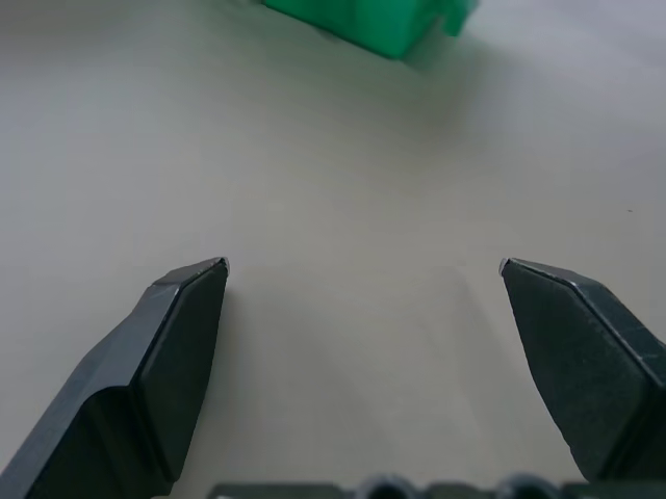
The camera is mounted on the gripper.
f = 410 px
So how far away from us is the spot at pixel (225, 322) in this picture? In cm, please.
10.5 cm from the camera.

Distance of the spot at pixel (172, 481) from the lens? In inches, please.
Looks like 2.7 in.

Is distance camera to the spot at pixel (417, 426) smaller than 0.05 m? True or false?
false

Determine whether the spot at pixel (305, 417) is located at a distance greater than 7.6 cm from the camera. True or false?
true

